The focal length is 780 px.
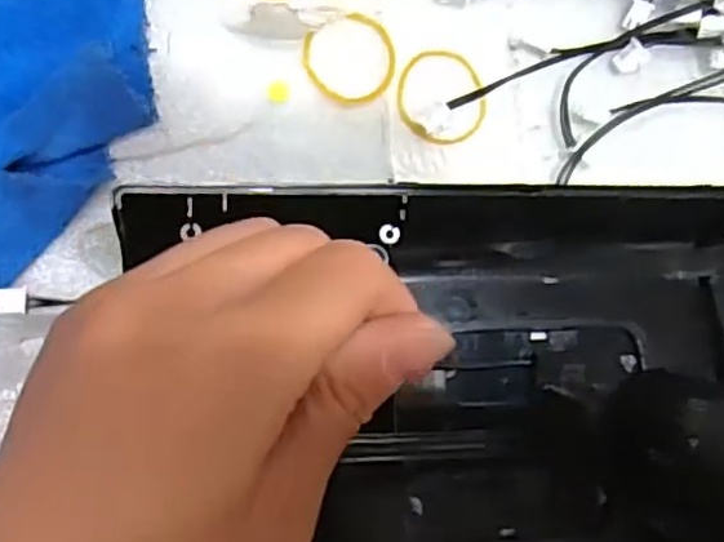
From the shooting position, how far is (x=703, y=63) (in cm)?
26.4

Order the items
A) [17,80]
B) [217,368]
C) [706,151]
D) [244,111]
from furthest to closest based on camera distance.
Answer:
[706,151] → [244,111] → [17,80] → [217,368]

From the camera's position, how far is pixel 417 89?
0.245m

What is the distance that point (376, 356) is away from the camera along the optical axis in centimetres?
16.6

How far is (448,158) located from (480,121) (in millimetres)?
17

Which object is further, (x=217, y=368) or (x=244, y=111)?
(x=244, y=111)

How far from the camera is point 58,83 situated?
21.3 centimetres

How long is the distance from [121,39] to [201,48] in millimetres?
24

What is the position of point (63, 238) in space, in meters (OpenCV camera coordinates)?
(-0.086, -0.010, 0.220)

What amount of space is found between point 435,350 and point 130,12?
5.36 inches

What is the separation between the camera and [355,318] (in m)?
0.161

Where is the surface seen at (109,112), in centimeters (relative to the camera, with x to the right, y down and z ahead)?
(-7.3, -4.6, 21.9)

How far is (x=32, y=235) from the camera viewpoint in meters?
0.213

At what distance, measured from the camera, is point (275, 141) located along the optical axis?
0.238m

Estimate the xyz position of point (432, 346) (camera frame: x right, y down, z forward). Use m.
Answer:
(0.015, 0.016, 0.168)

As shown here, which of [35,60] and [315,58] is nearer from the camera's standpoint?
[35,60]

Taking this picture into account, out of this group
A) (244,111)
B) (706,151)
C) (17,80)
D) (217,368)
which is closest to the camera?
(217,368)

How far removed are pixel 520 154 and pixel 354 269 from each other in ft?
0.359

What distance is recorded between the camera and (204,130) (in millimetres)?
231

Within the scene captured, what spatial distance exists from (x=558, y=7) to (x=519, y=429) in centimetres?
13.7

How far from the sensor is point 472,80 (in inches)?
9.83

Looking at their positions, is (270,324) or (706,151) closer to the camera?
(270,324)
